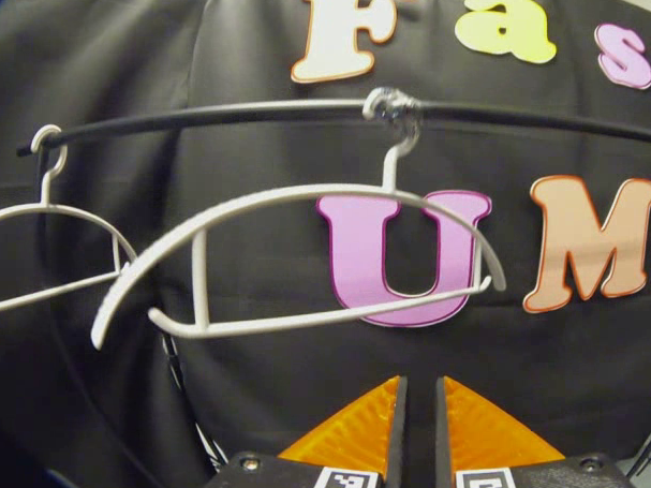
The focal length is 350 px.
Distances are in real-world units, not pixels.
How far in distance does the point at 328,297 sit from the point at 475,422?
561mm

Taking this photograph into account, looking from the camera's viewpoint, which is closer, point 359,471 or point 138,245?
point 359,471

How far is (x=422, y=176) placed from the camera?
0.577m

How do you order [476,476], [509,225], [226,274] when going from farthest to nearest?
[226,274], [509,225], [476,476]

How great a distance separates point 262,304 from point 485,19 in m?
0.808

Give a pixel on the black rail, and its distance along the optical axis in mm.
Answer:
[557, 121], 219 mm

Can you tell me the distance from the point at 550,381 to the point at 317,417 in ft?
1.633

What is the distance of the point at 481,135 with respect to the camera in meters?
0.543

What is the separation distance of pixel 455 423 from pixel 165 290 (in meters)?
0.685

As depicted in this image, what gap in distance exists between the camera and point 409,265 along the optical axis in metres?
0.630

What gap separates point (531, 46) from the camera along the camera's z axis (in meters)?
0.504

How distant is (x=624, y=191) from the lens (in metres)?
0.486

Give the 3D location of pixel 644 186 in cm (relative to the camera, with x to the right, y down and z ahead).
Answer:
(65.1, -13.3, 47.6)

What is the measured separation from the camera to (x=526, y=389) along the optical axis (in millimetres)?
576

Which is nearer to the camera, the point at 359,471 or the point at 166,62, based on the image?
the point at 359,471

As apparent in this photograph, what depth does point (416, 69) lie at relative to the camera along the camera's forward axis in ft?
1.822

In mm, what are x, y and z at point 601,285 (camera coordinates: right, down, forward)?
(544, 110, 525)

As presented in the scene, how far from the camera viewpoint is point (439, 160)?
22.32 inches
